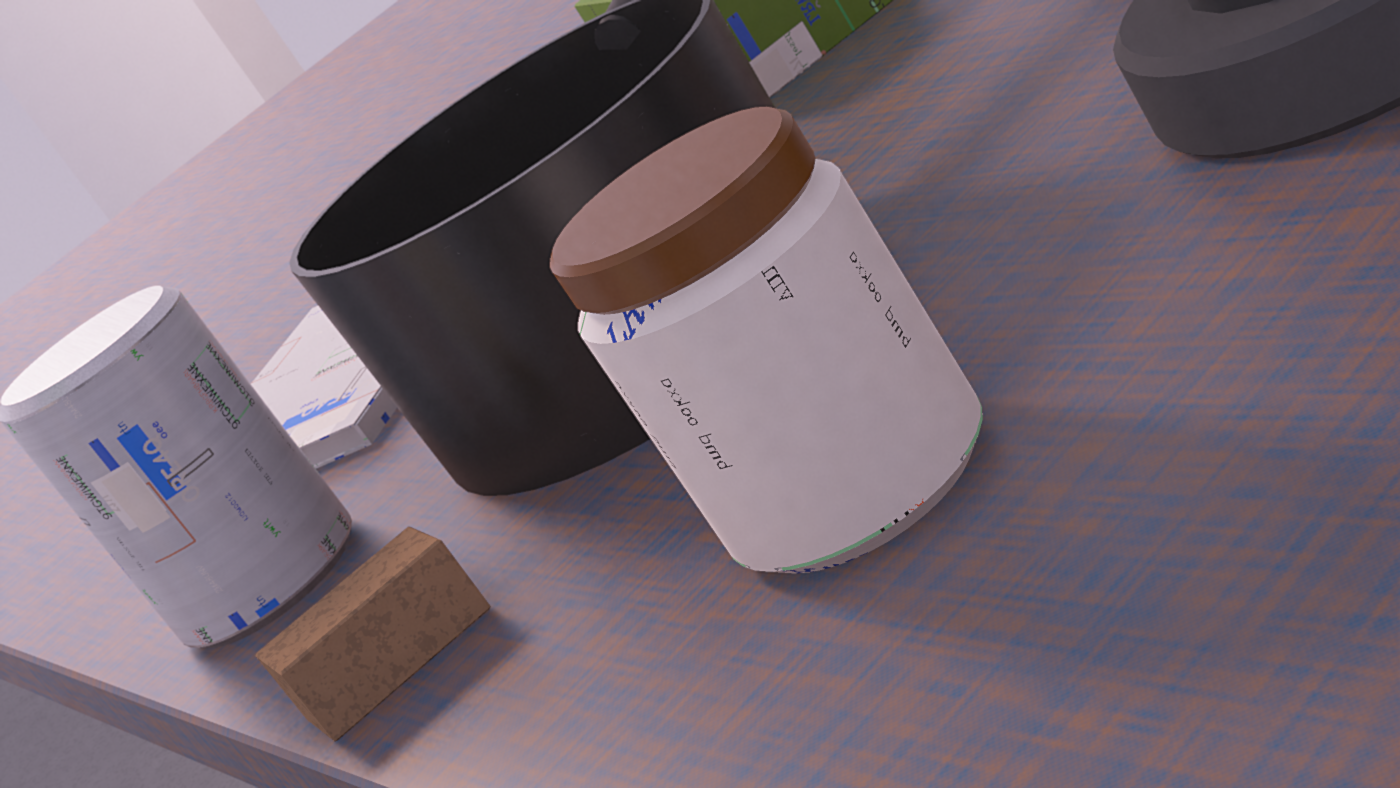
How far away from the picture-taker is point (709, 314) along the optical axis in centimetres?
49.0

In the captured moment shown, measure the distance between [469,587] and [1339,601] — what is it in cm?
29.1

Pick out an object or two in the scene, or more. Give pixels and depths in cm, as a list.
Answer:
- jar (769,344): 49.3 cm
- box (373,631): 60.7 cm

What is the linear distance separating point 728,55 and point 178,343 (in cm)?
20.7

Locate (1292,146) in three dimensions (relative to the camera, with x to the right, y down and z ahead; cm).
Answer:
(16.5, -6.9, 58.0)

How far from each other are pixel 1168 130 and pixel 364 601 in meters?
0.272

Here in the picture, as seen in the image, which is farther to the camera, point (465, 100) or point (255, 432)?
point (465, 100)

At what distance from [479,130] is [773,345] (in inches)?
12.77

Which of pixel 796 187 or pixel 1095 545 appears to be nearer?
pixel 1095 545

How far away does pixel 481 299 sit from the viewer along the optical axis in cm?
64.5

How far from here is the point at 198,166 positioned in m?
1.700

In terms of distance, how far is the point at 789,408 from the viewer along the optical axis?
50.0cm

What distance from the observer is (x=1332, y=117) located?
567mm

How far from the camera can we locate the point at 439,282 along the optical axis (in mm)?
645

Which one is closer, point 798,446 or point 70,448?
point 798,446

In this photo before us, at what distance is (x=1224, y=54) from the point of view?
22.52 inches

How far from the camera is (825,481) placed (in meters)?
0.507

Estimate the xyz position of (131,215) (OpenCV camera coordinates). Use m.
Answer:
(-0.458, -0.144, 1.680)
